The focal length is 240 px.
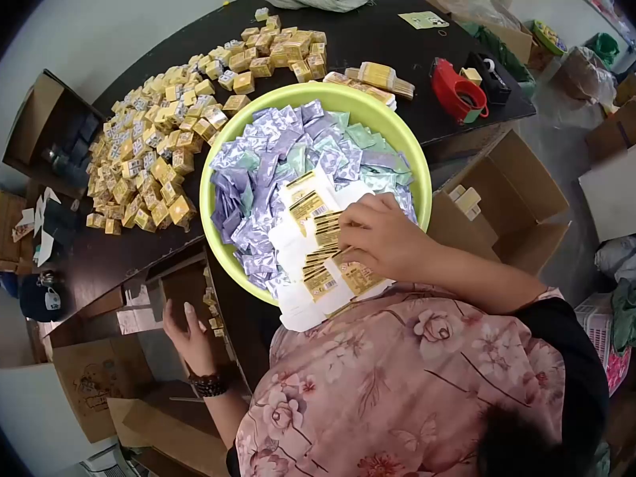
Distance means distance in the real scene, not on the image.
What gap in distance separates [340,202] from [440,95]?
14.76 inches

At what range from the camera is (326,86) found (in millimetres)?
331

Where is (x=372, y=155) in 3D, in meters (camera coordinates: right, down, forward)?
(0.083, -0.129, 0.357)

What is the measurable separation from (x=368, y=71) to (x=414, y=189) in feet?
0.882

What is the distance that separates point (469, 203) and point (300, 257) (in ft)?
2.984

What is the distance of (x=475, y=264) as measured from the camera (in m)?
0.232

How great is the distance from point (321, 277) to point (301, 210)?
0.094 m

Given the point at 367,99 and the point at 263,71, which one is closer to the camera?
the point at 367,99

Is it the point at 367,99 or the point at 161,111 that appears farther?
the point at 161,111

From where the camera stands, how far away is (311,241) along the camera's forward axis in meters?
0.331

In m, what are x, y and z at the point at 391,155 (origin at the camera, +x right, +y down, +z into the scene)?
(0.114, -0.130, 0.354)

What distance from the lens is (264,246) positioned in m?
0.358

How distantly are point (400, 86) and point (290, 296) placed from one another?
0.469 meters

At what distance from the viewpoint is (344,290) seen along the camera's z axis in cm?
34.0

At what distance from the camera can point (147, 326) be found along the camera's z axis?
116.0cm

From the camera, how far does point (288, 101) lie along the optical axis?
1.123ft

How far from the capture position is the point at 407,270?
0.239m

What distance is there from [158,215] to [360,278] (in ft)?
1.500

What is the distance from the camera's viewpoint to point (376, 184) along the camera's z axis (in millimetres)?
343

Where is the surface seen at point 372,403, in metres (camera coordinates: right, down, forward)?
(0.043, 0.135, 0.162)
